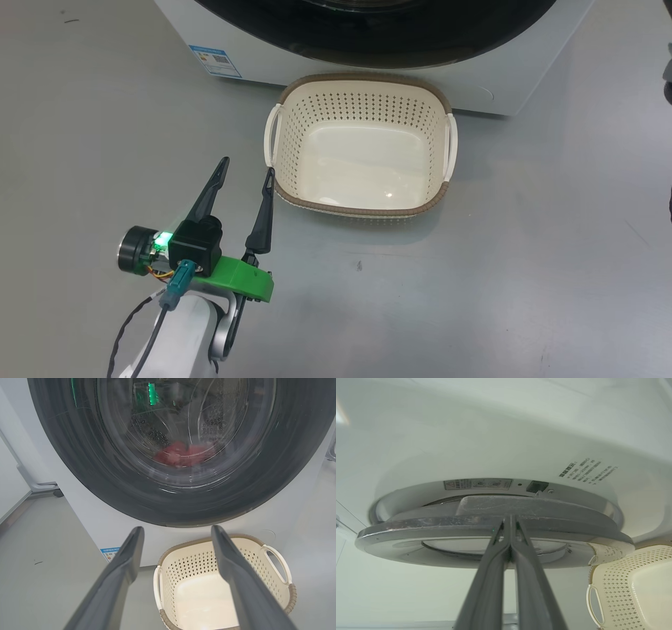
Depth reading at the spot at pixel <199, 598> in meters?
Answer: 0.468
Find the distance between the washing machine door at pixel <175, 500> and the camera. I need it in meters.
Answer: 0.369
Does the spot at pixel <172, 562> appear deeper in the image than the spot at pixel <254, 596>?
Answer: yes
I'm wondering how far the washing machine door at pixel <175, 500> is from the spot at pixel <179, 507>. I need it in meters.
Answer: 0.017
does the spot at pixel <133, 455> exceed 0.2m in distance from the camera
Answer: yes
Please compare the spot at pixel <179, 507> and the spot at pixel <162, 534> and say which is nearer to the camera.
Answer: spot at pixel <179, 507>
